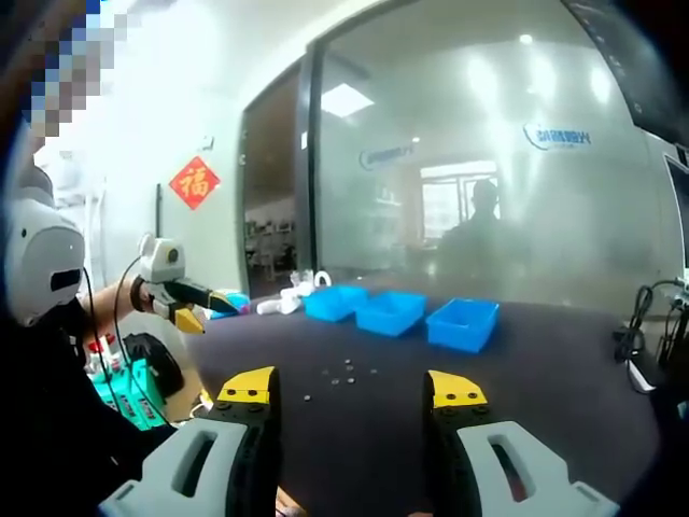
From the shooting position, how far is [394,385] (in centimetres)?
29.4

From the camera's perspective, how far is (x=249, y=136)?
1569 mm

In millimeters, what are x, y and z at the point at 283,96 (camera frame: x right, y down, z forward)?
(-515, -1202, 1231)

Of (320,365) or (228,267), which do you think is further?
(228,267)

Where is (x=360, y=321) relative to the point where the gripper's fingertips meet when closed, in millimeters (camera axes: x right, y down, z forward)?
(-2, 73, 387)

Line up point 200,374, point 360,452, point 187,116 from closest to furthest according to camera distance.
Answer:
point 360,452, point 200,374, point 187,116

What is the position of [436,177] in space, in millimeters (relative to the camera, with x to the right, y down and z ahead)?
(267, -295, 687)

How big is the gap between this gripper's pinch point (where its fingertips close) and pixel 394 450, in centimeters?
14.6

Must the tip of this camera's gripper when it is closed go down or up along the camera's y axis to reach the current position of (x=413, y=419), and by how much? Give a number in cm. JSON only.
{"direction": "down", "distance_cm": 12.7}

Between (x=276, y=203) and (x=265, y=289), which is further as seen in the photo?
(x=265, y=289)

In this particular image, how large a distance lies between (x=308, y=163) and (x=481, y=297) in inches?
38.55

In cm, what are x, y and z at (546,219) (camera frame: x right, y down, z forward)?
(55.1, -13.5, 48.1)

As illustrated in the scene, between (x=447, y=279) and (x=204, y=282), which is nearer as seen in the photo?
(x=447, y=279)

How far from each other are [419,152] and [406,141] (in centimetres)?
7.2

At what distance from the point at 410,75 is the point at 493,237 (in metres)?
0.683

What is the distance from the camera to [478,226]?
630 millimetres

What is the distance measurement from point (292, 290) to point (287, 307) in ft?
0.430

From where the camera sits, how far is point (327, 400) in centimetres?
26.9

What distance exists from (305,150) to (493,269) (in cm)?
101.3

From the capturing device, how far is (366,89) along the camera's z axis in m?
0.785

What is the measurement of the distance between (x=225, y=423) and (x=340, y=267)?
1003mm

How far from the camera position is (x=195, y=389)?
3.769 ft

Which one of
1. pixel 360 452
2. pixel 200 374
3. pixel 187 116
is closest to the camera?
pixel 360 452

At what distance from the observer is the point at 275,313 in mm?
633

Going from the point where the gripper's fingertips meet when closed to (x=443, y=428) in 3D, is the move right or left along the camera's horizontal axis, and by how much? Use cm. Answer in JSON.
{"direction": "right", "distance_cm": 1.8}

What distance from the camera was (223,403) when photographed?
0.065 meters

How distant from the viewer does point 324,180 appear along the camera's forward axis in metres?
1.042
